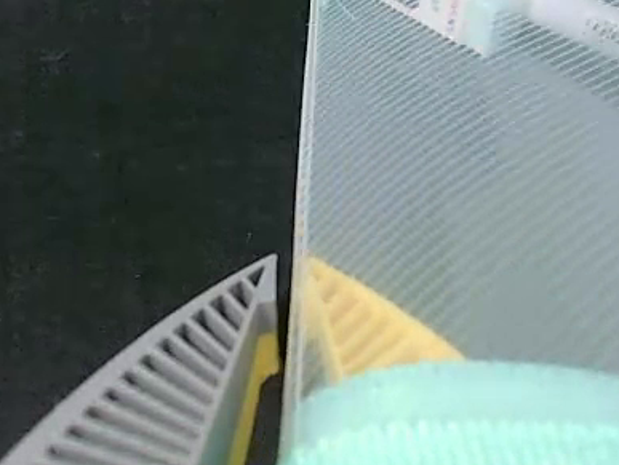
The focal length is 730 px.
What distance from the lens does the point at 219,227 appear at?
0.211 m

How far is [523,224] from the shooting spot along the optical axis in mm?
192

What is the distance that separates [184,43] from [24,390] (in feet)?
0.364

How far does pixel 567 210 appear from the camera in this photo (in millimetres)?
194

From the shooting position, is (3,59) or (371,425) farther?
(3,59)

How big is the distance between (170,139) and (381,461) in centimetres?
13.7

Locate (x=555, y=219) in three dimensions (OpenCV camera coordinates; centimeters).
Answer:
(6.6, -0.3, 19.3)

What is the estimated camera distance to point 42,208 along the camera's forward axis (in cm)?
20.9

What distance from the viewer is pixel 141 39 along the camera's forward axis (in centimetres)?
19.9

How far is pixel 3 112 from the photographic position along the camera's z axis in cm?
20.4

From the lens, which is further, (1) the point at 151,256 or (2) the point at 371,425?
(1) the point at 151,256

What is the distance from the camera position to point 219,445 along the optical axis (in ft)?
0.328

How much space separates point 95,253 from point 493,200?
0.371ft

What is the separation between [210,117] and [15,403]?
10.1 cm

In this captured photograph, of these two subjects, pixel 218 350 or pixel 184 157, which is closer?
pixel 218 350

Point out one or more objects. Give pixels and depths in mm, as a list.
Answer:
- pouch (551, 205): 195 mm

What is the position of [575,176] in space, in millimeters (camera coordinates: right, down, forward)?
(73, -15, 199)

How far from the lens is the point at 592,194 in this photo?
197 millimetres
